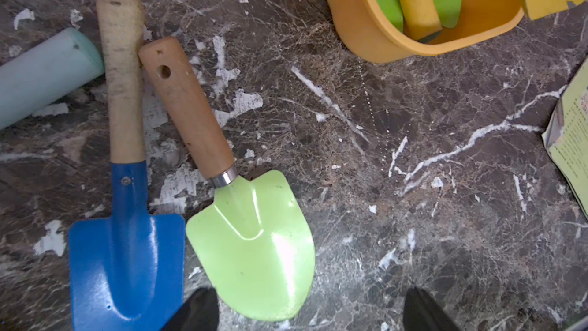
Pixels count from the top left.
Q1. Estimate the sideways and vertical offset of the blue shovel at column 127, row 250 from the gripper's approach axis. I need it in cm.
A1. Move 10.7 centimeters left and 4.7 centimeters down.

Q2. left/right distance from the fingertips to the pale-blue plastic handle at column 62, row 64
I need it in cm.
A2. 12.5 centimeters left, roughly.

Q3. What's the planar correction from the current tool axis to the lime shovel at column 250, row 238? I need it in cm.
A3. Go 4.1 centimeters left and 6.5 centimeters down.

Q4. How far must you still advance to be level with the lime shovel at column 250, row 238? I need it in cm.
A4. Approx. 9.1 centimeters.

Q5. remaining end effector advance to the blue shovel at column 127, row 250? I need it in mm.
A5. 65 millimeters more.

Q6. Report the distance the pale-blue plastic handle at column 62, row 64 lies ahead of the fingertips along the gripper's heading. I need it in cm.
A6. 8.7 centimeters more.

